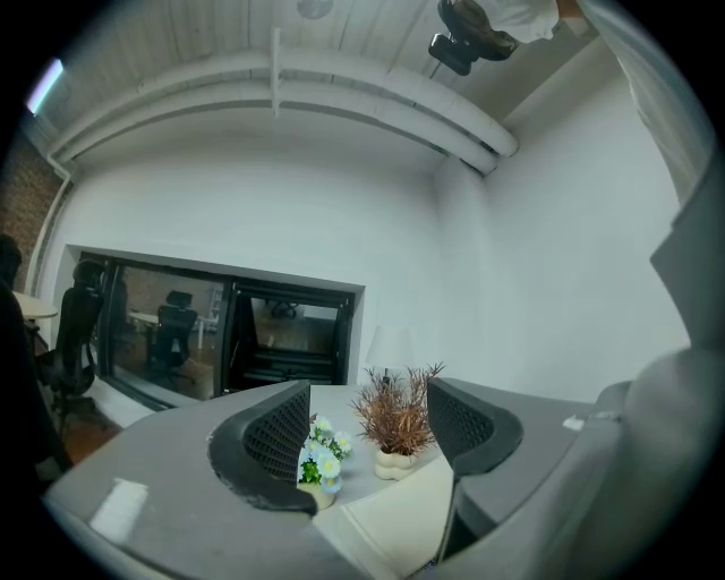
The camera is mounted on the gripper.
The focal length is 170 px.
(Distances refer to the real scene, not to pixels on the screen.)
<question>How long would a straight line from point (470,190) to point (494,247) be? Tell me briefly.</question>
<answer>~430 millimeters</answer>
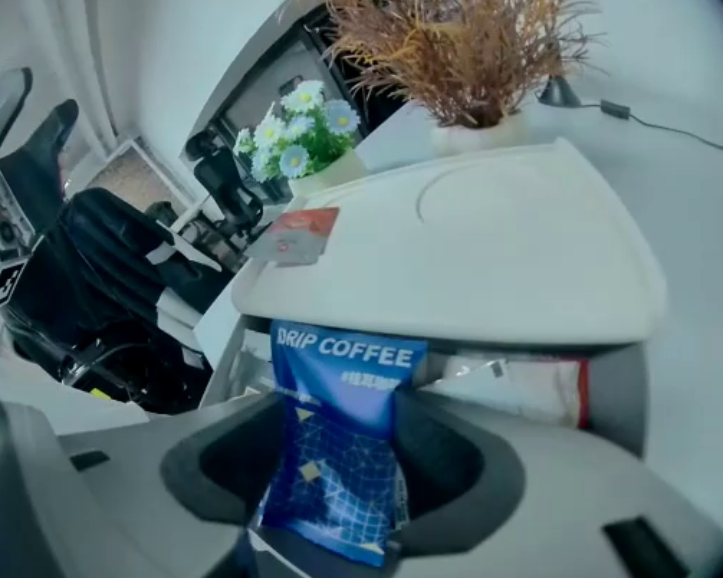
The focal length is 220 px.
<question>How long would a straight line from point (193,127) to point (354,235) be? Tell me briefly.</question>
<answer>~2449 millimeters</answer>
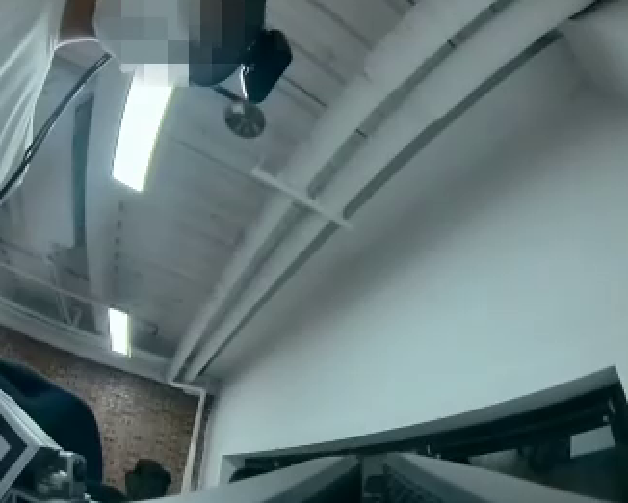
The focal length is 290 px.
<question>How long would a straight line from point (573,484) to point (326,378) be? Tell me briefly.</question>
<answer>~1401 millimeters</answer>
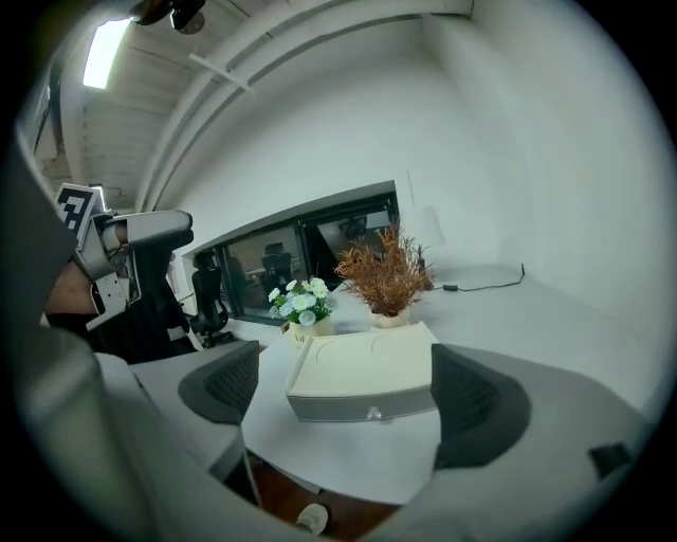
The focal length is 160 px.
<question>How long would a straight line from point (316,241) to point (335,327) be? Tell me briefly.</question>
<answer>~1238 millimeters</answer>
